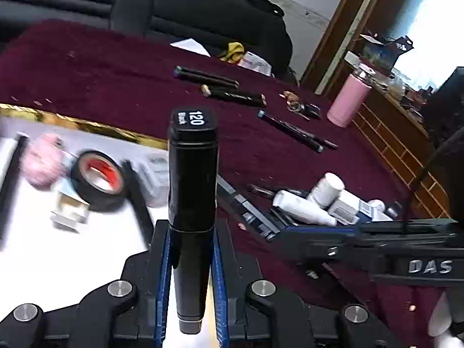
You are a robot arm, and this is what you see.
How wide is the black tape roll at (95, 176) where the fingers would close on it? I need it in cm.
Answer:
6.2 cm.
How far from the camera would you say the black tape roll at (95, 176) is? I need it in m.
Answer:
0.284 m.
